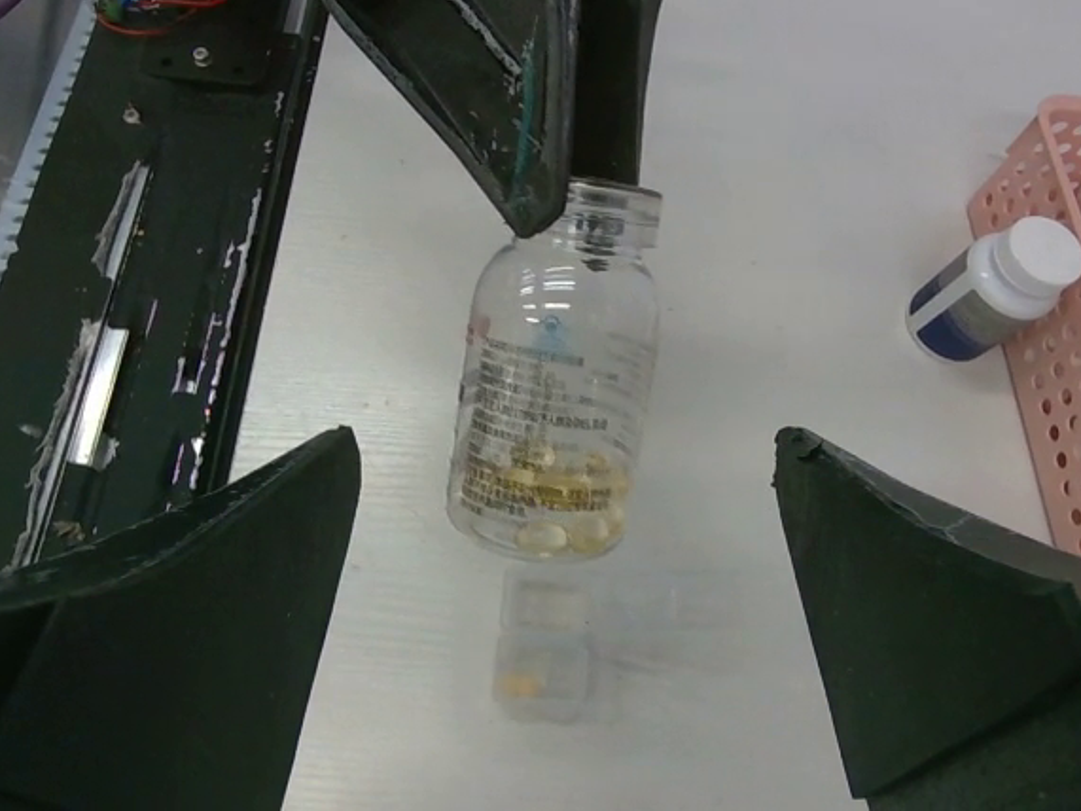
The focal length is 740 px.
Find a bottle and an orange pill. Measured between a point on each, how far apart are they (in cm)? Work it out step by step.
Bottle: at (548, 395), depth ≈ 17.4 cm
Orange pill: at (519, 679), depth ≈ 32.9 cm
Offset across the image ≈ 13.6 cm
Depth offset = 32.9 - 17.4 = 15.5 cm
Total distance = sqrt(offset across the image^2 + depth offset^2) = sqrt(13.6^2 + 15.5^2) = 20.6 cm
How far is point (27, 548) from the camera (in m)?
0.320
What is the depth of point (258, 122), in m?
0.424
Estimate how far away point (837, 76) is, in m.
0.500
